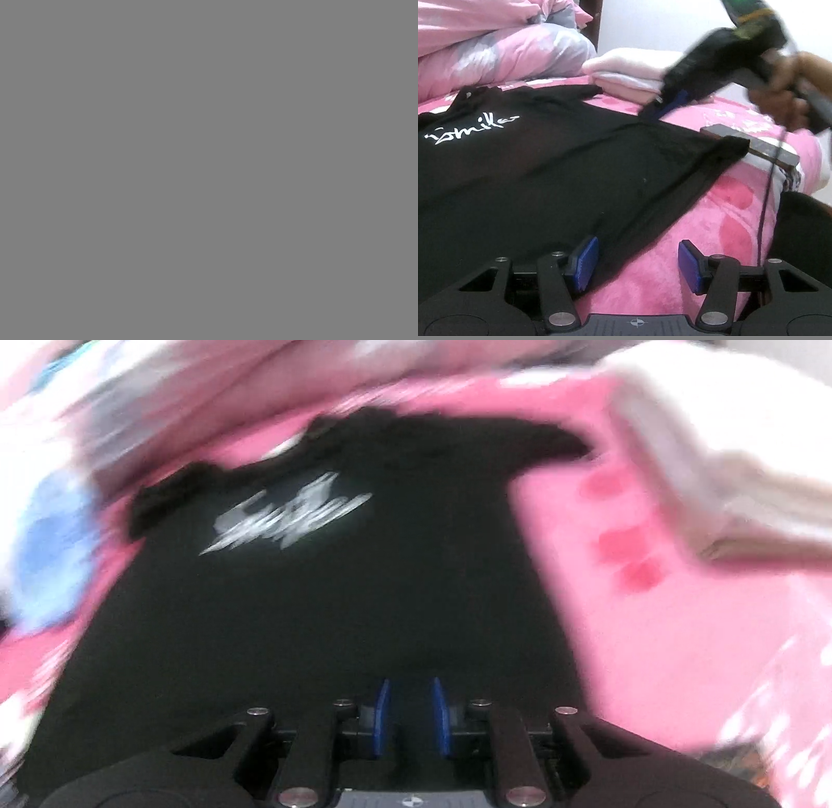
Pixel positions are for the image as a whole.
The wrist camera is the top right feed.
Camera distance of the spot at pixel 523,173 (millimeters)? The camera is 228 mm from the spot at pixel 523,173.
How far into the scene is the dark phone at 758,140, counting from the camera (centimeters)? The depth is 37.6 cm.
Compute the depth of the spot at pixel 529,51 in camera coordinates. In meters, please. Looks like 0.691 m.
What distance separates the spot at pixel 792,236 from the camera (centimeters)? Approximately 20.4 cm.
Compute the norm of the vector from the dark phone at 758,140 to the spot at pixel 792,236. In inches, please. 8.3 in or so.
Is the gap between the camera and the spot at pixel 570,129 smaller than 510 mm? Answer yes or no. yes
